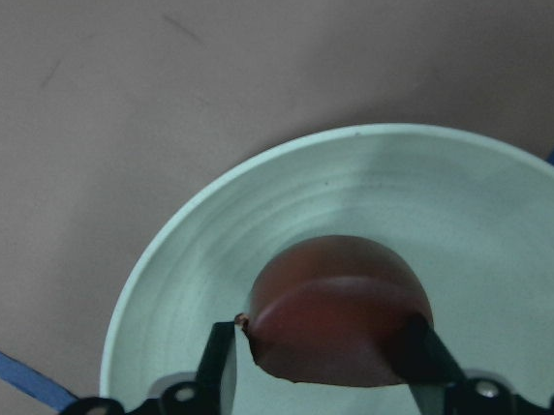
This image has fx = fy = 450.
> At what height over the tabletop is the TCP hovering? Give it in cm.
~1.7 cm
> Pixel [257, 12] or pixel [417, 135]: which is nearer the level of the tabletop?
pixel [257, 12]
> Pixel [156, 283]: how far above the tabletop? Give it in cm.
~1.8 cm
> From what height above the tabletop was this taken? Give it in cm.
~16.9 cm
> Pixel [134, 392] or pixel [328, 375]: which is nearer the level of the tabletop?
pixel [134, 392]
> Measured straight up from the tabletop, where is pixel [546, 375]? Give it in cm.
~0.0 cm
